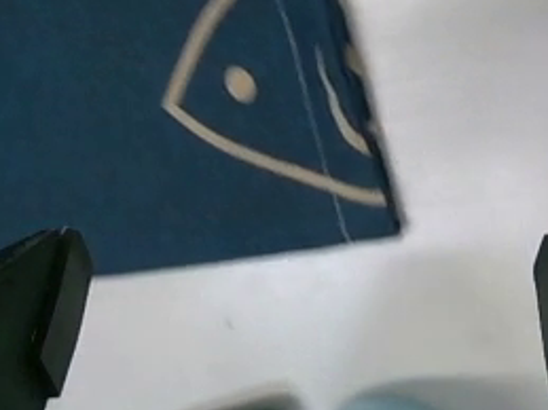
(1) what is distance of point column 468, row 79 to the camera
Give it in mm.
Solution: 259 mm
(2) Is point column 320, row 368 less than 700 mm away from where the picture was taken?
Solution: yep
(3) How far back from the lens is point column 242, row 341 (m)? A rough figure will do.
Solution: 0.34 m
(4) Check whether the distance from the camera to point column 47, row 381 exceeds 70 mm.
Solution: yep
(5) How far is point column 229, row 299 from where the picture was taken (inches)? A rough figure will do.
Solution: 13 in
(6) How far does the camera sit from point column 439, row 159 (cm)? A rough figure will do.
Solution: 27 cm
